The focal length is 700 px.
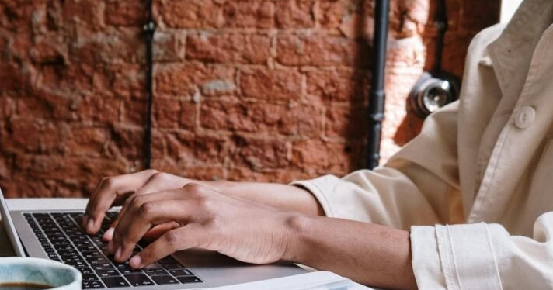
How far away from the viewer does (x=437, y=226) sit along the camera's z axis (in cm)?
74

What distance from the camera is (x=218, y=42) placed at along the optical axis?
73.5 inches

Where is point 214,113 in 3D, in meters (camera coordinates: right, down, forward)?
(-0.17, -0.08, 1.89)

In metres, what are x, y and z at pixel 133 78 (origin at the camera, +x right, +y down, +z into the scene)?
(-0.40, -0.18, 1.92)

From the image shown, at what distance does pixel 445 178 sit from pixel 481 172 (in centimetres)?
12

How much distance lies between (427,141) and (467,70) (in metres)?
0.13

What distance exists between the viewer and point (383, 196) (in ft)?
3.66

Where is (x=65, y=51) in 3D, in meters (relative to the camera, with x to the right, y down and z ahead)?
(-0.60, -0.26, 1.94)

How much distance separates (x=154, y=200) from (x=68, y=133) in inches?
52.3

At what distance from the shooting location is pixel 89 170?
1.98 m

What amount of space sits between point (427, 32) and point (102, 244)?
1.23 meters

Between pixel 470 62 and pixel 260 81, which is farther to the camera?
pixel 260 81

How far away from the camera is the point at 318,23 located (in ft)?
5.98

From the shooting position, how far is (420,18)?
1.79m

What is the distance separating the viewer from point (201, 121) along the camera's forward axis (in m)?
1.90

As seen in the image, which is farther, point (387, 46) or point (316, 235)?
point (387, 46)

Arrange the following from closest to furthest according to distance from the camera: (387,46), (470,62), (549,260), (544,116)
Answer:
1. (549,260)
2. (544,116)
3. (470,62)
4. (387,46)

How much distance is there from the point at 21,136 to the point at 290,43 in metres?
0.84

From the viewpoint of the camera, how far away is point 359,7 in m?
1.81

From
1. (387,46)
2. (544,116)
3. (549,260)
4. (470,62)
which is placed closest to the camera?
(549,260)

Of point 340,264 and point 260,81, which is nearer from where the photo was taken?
point 340,264

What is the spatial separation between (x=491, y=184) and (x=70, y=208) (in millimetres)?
592

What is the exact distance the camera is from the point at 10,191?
2033mm
